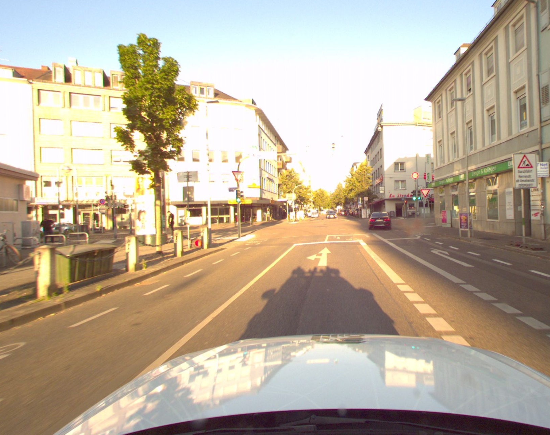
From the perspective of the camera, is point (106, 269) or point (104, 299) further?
point (106, 269)

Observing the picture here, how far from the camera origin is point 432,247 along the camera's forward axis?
12775mm

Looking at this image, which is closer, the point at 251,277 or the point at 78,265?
the point at 251,277

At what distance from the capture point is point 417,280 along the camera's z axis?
21.8 ft

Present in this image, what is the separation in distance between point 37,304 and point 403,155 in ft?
179

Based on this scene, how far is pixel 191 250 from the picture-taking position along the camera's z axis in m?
14.9

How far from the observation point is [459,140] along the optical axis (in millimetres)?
20892

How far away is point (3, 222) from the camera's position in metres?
17.8

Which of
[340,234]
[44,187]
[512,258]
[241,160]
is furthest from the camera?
[241,160]

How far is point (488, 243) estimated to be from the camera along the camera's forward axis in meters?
12.3

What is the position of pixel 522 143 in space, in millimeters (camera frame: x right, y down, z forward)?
(11620, -3428, 13479)

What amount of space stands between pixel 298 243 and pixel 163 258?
19.6 ft

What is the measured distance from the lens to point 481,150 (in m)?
17.7

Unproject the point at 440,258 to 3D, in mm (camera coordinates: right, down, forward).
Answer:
(5286, 1303, 9700)

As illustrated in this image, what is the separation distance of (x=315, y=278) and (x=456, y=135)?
1994 centimetres

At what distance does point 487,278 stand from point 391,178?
50.1 m

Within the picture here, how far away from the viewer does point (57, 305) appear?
7.18 meters

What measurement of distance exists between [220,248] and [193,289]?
8465 mm

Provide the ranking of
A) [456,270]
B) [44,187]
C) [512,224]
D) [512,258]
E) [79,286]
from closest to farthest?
[456,270] → [79,286] → [512,258] → [512,224] → [44,187]

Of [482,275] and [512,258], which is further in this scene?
[512,258]

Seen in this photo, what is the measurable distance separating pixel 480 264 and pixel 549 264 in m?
1.70

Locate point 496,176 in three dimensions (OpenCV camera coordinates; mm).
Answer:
(11921, -2161, 15718)

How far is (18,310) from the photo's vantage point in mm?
6768
